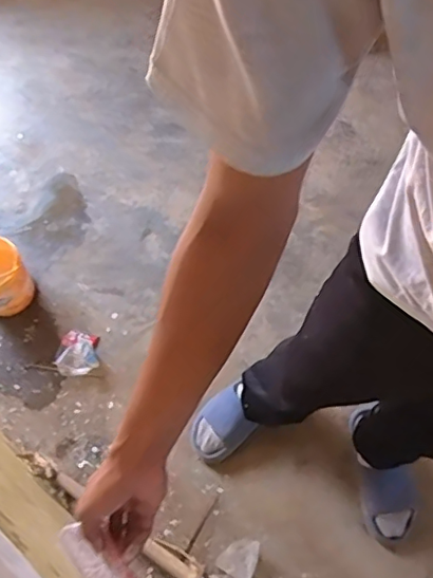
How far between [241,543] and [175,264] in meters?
0.94

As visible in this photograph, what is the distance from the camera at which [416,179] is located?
475mm

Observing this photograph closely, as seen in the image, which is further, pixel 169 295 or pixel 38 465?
pixel 38 465

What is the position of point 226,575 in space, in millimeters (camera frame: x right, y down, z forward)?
(21, 580, 1206)

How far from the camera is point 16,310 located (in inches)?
57.46

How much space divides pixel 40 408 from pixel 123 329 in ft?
0.86

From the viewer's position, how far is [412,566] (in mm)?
1193

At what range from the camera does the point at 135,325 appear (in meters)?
1.46

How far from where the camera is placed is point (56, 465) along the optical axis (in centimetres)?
129.2

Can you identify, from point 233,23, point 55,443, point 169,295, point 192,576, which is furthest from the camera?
point 55,443

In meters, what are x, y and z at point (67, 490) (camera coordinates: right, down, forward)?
(-0.325, 0.439, 1.304)

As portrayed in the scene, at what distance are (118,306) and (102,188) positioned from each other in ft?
1.17

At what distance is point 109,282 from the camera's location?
150.9 centimetres

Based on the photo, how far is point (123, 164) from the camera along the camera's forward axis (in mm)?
1664

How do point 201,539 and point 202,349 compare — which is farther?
point 201,539

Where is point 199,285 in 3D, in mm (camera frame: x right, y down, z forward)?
(-14, -3, 473)

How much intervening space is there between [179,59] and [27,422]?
118.1cm

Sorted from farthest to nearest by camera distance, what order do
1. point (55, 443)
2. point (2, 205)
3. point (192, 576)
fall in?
point (2, 205), point (55, 443), point (192, 576)

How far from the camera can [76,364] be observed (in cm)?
140.6

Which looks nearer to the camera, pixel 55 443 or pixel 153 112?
pixel 55 443

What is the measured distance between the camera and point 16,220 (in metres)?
1.58

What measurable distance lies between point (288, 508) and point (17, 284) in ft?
2.62

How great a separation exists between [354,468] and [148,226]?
78.7cm
